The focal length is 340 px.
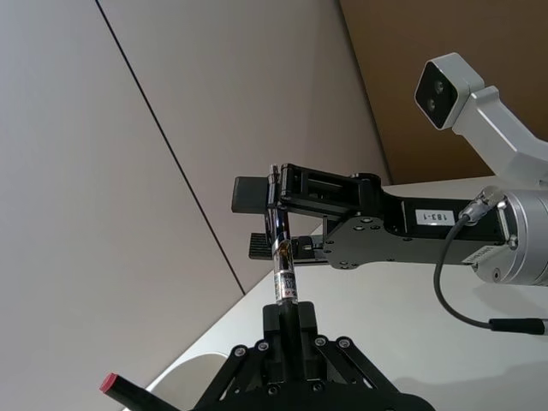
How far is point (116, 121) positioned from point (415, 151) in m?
0.681

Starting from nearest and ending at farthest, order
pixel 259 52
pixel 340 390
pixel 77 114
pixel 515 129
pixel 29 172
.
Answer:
pixel 340 390 → pixel 515 129 → pixel 29 172 → pixel 77 114 → pixel 259 52

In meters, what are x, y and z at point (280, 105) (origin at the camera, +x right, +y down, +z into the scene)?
(0.010, -0.186, 0.666)

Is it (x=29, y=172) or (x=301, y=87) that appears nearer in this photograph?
(x=29, y=172)

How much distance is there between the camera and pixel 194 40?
21.35 inches

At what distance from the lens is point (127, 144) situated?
0.466 meters

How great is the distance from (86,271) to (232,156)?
28.4cm

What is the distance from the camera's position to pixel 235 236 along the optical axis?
1.921 ft

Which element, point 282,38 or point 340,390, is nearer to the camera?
point 340,390

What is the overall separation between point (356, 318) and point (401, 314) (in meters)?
0.056

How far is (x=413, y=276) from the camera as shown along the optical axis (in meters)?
0.475

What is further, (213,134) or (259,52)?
(259,52)

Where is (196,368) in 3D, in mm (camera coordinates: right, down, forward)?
(-71, 152, 302)

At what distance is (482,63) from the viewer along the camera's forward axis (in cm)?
65.0

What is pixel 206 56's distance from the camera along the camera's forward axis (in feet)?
1.825

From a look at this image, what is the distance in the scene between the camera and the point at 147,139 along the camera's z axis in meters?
0.486

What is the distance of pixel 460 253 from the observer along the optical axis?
200mm

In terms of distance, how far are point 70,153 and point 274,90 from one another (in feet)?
1.251

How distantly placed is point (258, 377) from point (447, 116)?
9.22 inches

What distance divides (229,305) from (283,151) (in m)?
0.307

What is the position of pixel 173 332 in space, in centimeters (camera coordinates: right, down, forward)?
(-15.2, 19.7, 49.9)

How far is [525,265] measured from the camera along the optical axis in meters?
0.181

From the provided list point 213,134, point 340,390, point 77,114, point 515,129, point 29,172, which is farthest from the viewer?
point 213,134
